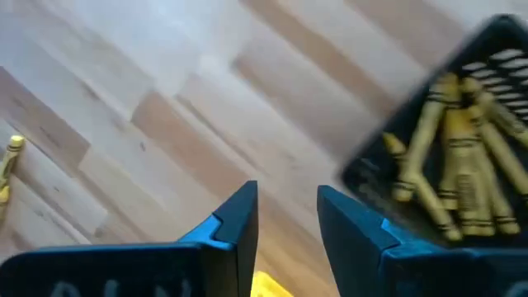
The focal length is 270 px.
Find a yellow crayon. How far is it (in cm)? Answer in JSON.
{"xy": [446, 86], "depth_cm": 16.6}
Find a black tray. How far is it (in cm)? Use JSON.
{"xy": [371, 170], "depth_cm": 17.8}
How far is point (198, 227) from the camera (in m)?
0.069
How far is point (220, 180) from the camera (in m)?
0.226
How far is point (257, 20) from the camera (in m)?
0.195
